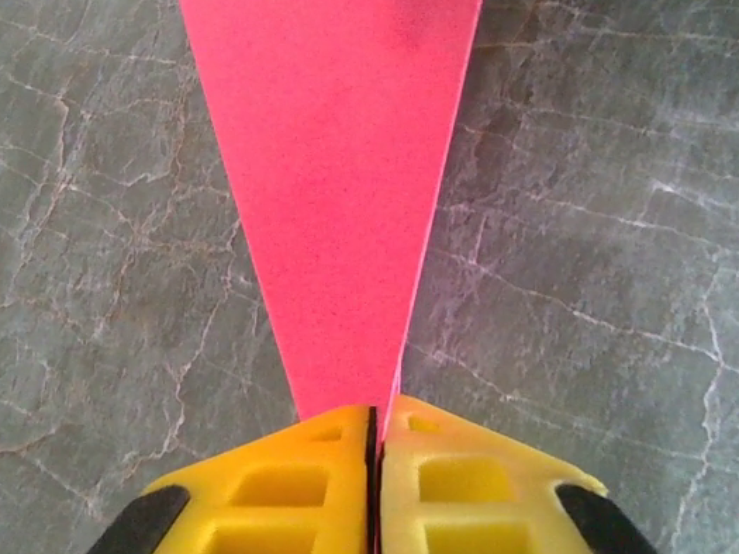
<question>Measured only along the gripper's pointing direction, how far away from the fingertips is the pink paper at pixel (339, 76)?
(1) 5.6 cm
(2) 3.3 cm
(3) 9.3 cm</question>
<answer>2</answer>
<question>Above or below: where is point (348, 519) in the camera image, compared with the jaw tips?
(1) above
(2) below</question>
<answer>2</answer>
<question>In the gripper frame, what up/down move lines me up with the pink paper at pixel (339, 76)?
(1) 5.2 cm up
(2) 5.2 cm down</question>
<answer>1</answer>
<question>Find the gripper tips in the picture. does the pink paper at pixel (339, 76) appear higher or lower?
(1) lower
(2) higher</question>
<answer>2</answer>
